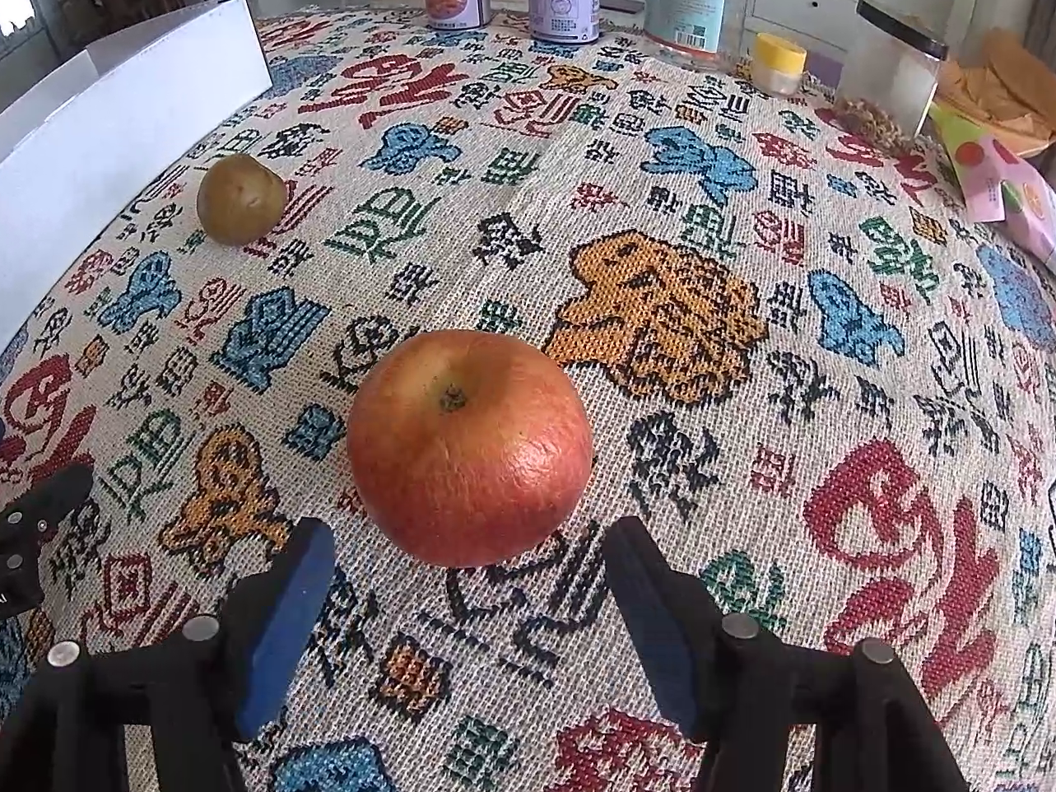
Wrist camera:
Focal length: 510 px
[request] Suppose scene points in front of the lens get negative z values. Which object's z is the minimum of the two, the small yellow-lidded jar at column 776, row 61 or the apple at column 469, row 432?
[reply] the small yellow-lidded jar
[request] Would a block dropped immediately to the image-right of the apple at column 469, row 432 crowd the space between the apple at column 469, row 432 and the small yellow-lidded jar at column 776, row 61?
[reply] yes
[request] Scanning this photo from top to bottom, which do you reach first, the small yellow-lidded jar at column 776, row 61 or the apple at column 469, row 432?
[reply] the small yellow-lidded jar
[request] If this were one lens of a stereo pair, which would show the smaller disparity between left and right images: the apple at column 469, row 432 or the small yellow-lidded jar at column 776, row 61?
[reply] the small yellow-lidded jar
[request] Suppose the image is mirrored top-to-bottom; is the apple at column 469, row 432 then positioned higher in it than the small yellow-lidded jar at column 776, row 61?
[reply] yes
